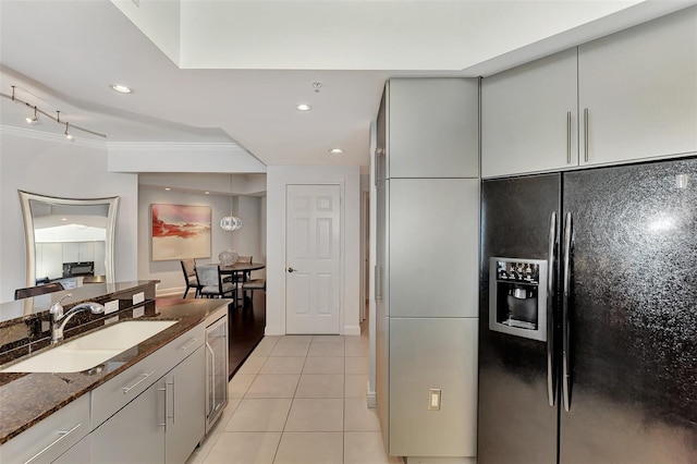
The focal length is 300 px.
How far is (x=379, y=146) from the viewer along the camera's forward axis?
2297 millimetres

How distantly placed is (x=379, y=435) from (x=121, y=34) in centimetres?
292

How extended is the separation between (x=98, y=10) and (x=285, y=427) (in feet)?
9.00

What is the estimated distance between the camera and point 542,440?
5.17 feet

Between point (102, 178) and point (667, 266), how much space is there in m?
5.57

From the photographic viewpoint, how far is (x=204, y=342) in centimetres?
207

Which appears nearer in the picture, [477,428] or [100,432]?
[100,432]

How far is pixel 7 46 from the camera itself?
1572 millimetres

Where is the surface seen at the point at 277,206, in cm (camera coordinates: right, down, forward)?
(-103, -37, 438)

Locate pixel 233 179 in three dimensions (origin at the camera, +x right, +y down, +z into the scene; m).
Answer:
(-2.74, -1.26, 7.25)

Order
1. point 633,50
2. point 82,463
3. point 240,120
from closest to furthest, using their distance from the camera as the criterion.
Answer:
point 82,463
point 633,50
point 240,120

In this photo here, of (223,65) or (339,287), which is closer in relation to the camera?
(223,65)

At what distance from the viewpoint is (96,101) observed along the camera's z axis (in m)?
2.27

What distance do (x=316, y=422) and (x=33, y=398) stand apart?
6.02 feet

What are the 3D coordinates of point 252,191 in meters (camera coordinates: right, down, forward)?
(-2.38, -1.01, 7.48)

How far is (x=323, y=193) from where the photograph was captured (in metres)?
4.40

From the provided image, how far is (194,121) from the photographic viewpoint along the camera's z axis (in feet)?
8.69

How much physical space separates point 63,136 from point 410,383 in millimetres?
4829

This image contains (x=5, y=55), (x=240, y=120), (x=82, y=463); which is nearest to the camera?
(x=82, y=463)

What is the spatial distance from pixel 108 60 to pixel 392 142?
1683 millimetres

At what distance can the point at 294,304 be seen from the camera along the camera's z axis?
442 centimetres

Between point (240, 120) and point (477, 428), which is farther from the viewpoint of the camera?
point (240, 120)

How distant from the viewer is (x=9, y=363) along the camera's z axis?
53.9 inches
